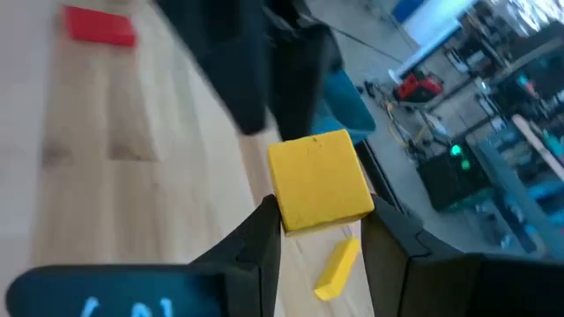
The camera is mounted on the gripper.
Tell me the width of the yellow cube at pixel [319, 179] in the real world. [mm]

29

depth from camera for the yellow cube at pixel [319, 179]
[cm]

9.3

